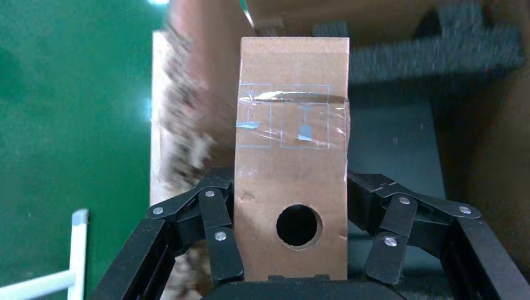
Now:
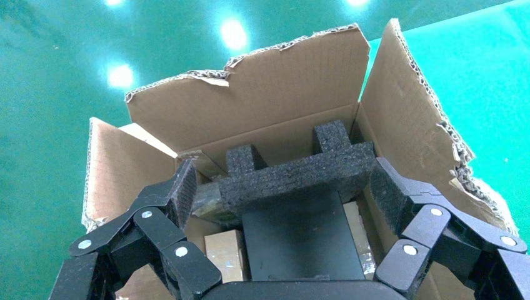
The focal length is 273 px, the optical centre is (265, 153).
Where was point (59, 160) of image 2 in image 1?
[110, 36]
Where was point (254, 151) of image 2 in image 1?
[349, 29]
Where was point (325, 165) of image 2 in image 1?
[444, 55]
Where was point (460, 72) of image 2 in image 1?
out of view
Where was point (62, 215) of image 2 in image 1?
[113, 94]
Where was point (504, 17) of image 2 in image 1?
out of view
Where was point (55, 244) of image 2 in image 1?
[106, 122]
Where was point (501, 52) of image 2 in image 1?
out of view
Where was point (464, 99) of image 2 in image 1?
out of view
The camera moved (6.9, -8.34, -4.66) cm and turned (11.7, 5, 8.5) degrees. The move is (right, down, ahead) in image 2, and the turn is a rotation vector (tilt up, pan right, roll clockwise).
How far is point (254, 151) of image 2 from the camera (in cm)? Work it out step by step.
Match in image 1: (349, 29)
Lens distortion: small
Without the rotation = (349, 29) rotated by (-11.7, -5, -8.5) degrees = (305, 85)
Disparity in y = 85 - 151 = -66 px
Pixels from centre = 85 - 153 = -68 px
Depth = (focal length × move down - pixels from centre × move ahead) / disparity = (273 × (-8.34) - (-68) × (-4.66)) / (-66) = (-2276.82 - 316.88) / (-66) = -2593.7 / (-66) = 39.3 cm
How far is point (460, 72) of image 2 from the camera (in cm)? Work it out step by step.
Match in image 1: out of view, so can't triangulate
Estimated depth ≈ 42.9 cm
